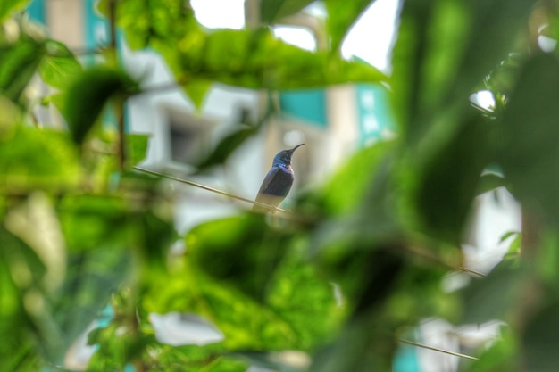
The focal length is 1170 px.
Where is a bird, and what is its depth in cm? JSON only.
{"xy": [277, 181], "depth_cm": 140.3}
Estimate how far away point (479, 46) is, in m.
0.73
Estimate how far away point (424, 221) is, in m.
0.80
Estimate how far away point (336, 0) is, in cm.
90.2
